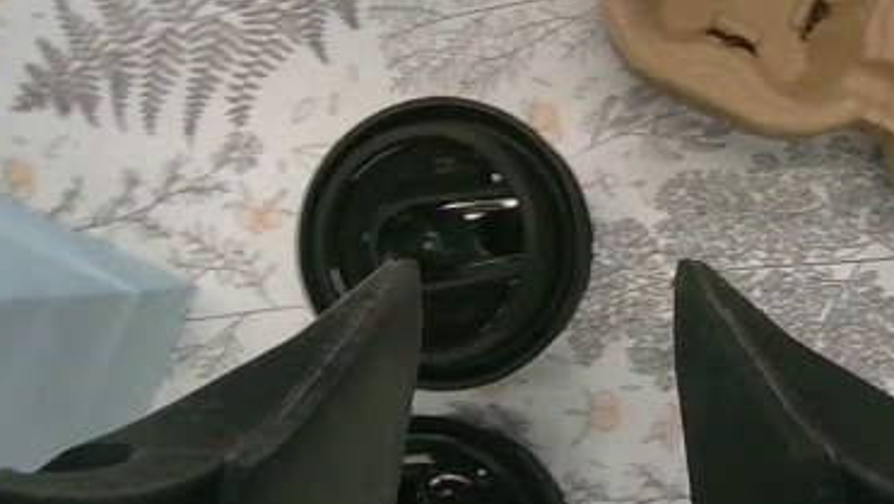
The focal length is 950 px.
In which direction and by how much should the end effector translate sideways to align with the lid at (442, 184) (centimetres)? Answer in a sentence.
In the left-right direction, the lid at (442, 184) is displaced from the claw by 3.1 cm left.

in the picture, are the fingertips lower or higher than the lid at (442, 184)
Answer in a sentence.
The fingertips are lower in the picture.

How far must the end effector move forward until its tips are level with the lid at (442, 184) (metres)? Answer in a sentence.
Looking down the gripper's axis, the fingertips are behind the lid at (442, 184) by 0.092 m.

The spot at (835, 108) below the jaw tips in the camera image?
No.

